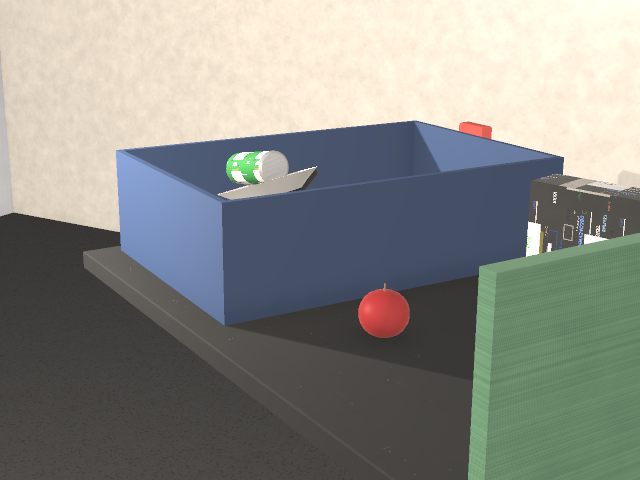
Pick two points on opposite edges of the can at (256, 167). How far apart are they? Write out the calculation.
Physical span ~ 4.9 cm
Opposite edges: (256, 152), (258, 183)
Apparent span = sqrt((258 - 256)**2 + (183 - 152)**2) = 31 px
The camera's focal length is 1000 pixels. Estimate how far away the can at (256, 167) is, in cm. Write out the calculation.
Depth = focal length * physical span / apparent span = 1000 * 4.9 / 31 = 158.1 cm
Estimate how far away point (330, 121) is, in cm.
436.4
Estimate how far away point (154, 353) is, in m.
3.627
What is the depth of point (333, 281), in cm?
141.1
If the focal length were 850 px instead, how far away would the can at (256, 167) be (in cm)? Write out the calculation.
Depth = focal length * physical span / apparent span = 850 * 4.9 / 31 = 134.4 cm
